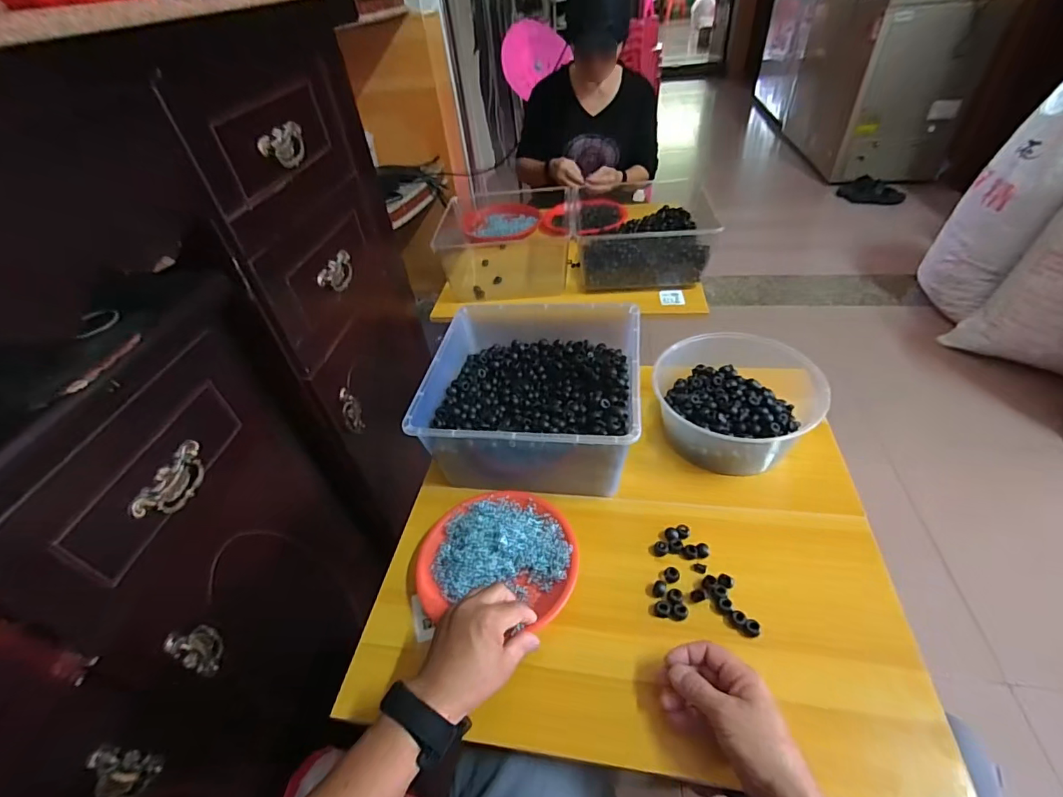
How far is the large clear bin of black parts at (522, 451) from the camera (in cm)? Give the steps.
Endpoints: (402, 420), (641, 420)
Actual span ~ 37.5 cm
Apparent span = 641 - 402 = 239 px
Focal length ~ 470 px
Distance from the camera = focal length * actual span / apparent span = 470 * 37.5 / 239 = 73.7 cm
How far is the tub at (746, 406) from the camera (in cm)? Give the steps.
Endpoints: (655, 394), (830, 394)
Actual span ~ 26.2 cm
Apparent span = 830 - 655 = 175 px
Distance from the camera = focal length * actual span / apparent span = 470 * 26.2 / 175 = 70.4 cm
